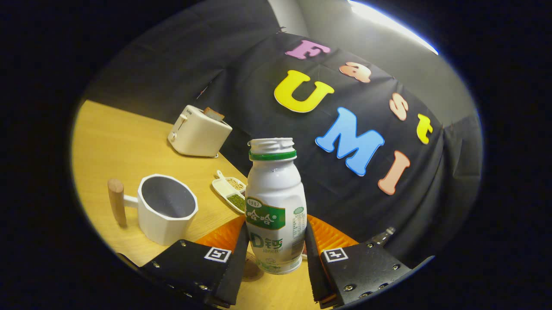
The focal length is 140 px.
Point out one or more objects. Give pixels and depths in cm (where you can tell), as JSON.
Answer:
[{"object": "cream toaster", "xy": [198, 133], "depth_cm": 62.2}, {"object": "white faceted cup", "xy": [166, 211]}, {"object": "wooden table", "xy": [112, 146]}, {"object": "white juice bottle", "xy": [274, 193], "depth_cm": 9.9}, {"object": "wooden handle", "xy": [117, 203]}]

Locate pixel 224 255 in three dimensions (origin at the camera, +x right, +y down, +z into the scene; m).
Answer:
(-0.034, 0.066, 0.062)

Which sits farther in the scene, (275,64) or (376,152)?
(275,64)

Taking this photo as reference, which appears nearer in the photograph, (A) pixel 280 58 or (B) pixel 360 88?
(B) pixel 360 88

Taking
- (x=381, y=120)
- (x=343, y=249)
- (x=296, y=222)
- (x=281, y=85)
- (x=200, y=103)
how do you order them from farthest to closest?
(x=200, y=103)
(x=281, y=85)
(x=381, y=120)
(x=296, y=222)
(x=343, y=249)

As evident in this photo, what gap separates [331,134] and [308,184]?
37.7cm

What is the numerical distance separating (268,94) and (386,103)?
873 millimetres

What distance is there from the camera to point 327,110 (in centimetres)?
81.7

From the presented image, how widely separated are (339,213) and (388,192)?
0.365 metres

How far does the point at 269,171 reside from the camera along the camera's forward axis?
0.102 meters

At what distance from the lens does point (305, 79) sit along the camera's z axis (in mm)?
876

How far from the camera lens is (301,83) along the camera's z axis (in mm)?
882

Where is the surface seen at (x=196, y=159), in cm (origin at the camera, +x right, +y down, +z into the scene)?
(-42.3, -0.9, 63.5)

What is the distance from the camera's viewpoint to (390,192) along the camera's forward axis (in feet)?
2.266

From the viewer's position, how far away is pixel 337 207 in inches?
30.37

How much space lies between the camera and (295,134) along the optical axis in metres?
0.862

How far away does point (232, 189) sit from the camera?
19.19 inches

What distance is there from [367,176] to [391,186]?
8.43 inches
